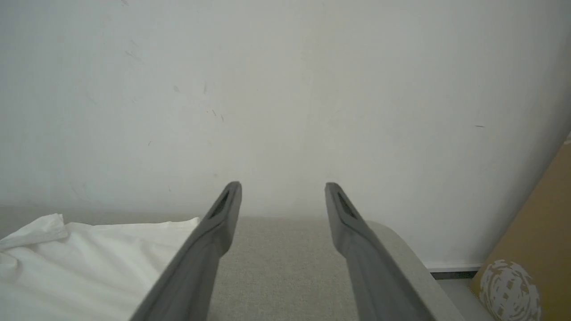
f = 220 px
**What's the range from the camera to the spot at pixel (488, 264)?**
Depth: 69.0 centimeters.

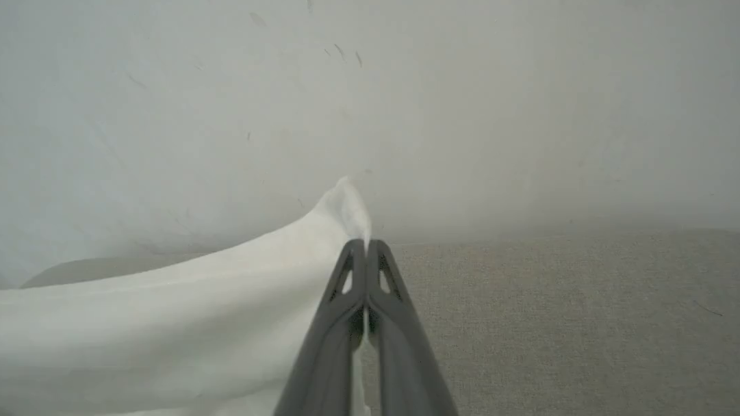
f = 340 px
**What's the range from the camera to the spot at pixel (604, 306)?**
Depth: 30.3 centimeters.

